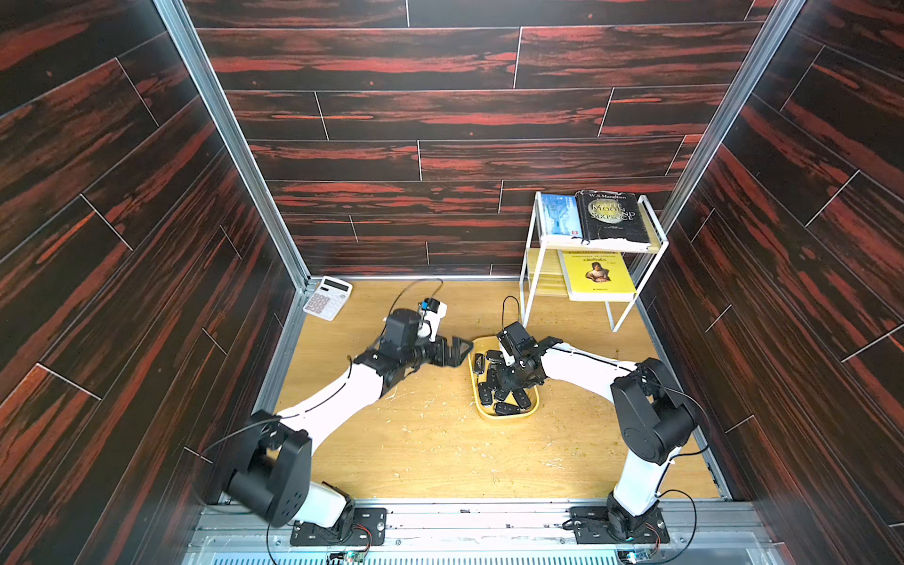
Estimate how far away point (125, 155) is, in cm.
59.2
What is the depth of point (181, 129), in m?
0.708
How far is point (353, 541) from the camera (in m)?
0.730
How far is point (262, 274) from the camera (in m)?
1.038
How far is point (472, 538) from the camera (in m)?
0.740
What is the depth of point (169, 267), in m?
0.681
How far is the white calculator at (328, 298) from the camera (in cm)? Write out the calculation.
Edge pixels: (316, 317), (339, 278)
Physical span ≈ 15.0 cm
Apparent span = sqrt((339 - 316)^2 + (317 - 278)^2) = 45 px
Focal length ≈ 350 px
Distance from the camera = focal length * physical span / apparent span = 350 * 15.0 / 45 = 116.7 cm
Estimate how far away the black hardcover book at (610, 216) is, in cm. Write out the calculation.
Edge pixels: (578, 216), (641, 215)
Physical span ≈ 16.0 cm
Apparent span = sqrt((641 - 578)^2 + (216 - 215)^2) = 63 px
Distance from the camera = focal length * physical span / apparent span = 350 * 16.0 / 63 = 88.9 cm
